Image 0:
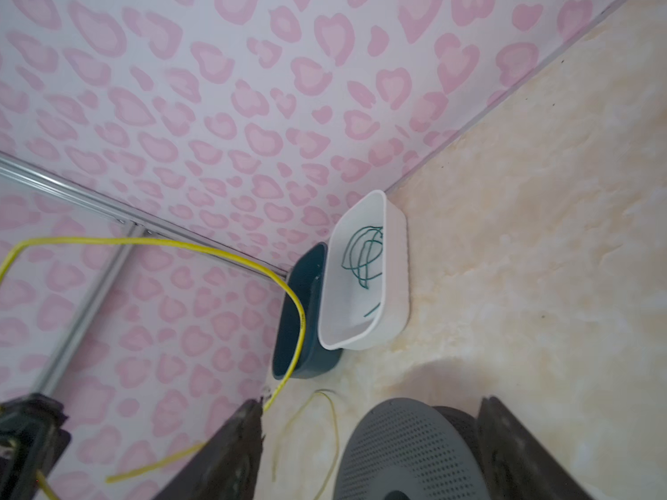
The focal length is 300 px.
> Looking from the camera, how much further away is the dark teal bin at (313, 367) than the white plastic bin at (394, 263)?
Depth difference is 7.9 cm.
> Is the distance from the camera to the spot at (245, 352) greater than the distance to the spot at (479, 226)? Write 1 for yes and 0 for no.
1
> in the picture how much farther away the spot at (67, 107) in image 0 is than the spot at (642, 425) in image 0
Looks like 41.5 cm.
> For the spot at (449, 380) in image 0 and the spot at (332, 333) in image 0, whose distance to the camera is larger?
The farther one is the spot at (332, 333) in image 0.
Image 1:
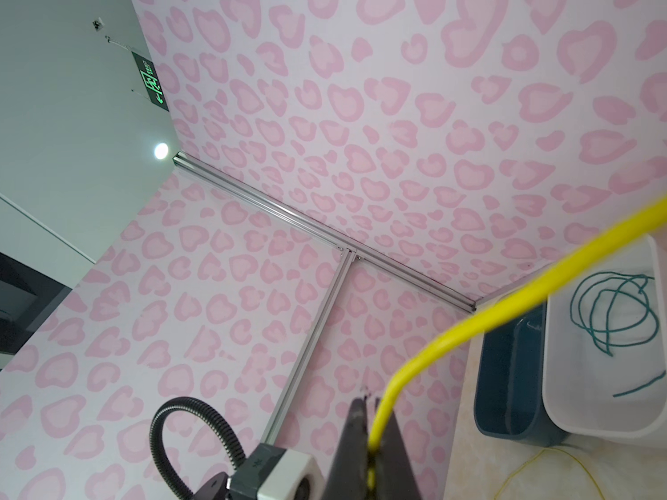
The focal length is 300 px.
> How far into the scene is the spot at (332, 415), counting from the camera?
I'd say 73.6 cm.
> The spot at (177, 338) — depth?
The spot at (177, 338) sits about 76.2 cm away.
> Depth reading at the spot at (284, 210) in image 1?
Estimated at 89.0 cm.
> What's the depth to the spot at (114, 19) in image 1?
I'd estimate 177.2 cm.
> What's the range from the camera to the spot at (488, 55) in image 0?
I'd say 41.0 cm.
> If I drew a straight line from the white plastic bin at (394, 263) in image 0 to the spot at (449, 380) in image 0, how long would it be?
Just about 16.2 cm.
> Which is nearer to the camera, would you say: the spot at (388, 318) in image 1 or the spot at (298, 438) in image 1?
Should be the spot at (298, 438) in image 1.
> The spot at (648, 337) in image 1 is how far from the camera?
It's about 33.4 cm away.
